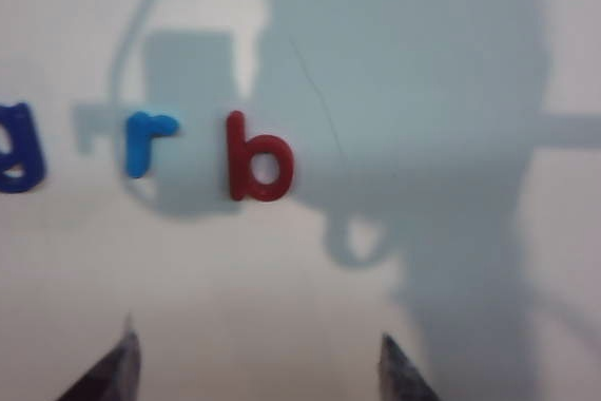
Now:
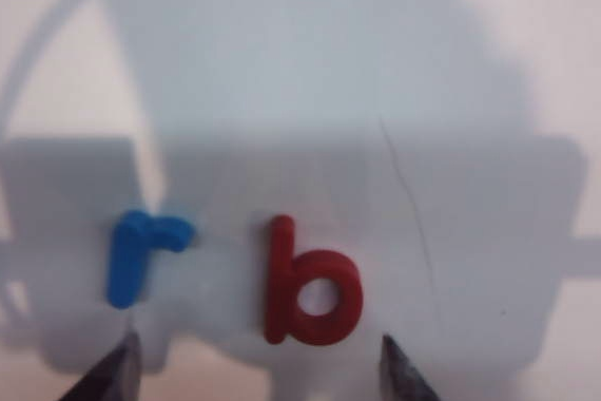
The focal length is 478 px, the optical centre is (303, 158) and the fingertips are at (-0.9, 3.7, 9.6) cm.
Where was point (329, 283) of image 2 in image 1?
[271, 158]
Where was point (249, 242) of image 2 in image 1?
[216, 131]
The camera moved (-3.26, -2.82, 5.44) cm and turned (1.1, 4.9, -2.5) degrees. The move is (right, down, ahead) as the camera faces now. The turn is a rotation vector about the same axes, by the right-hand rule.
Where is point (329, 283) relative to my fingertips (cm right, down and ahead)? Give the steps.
Match in image 1: (271, 158)
Lens distortion: small
Without the rotation = (271, 158) rotated by (-1.1, -4.9, 2.5) degrees = (229, 165)
Parallax in y = 165 - 283 = -118 px
Pixels from centre = 165 - 158 = 7 px
Depth = (focal length * move down - pixels from centre * move ahead) / parallax = (478 * (-2.82) - 7 * 5.44) / (-118) = (-1347.96 - 38.08) / (-118) = -1386.04 / (-118) = 11.7 cm
Right of the camera = (x - centre x) * depth / focal length = (329 - 303) * 11.7 / 478 = 0.6 cm
Down from the camera = (y - centre y) * depth / focal length = (283 - 158) * 11.7 / 478 = 3.1 cm
From the fingertips = (right, down, depth) - fingertips = (0.6, 3.1, 11.7) - (-0.9, 3.7, 9.6) = (1.5, -0.6, 2.1) cm
Between the fingers? no
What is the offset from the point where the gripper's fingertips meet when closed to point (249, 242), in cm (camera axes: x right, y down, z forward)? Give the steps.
Match in image 1: (216, 131)
Lens distortion: small
Without the rotation = (216, 131) rotated by (-1.1, -4.9, 2.5) degrees = (174, 135)
Parallax in y = 135 - 242 = -107 px
Pixels from centre = 135 - 158 = -23 px
Depth = (focal length * move down - pixels from centre * move ahead) / parallax = (478 * (-2.82) - (-23) * 5.44) / (-107) = (-1347.96 - (-125.12)) / (-107) = -1222.84 / (-107) = 11.4 cm
Right of the camera = (x - centre x) * depth / focal length = (249 - 303) * 11.4 / 478 = -1.3 cm
Down from the camera = (y - centre y) * depth / focal length = (242 - 158) * 11.4 / 478 = 2.0 cm
From the fingertips = (right, down, depth) - fingertips = (-1.3, 2.0, 11.4) - (-0.9, 3.7, 9.6) = (-0.4, -1.7, 1.8) cm
Between the fingers? no
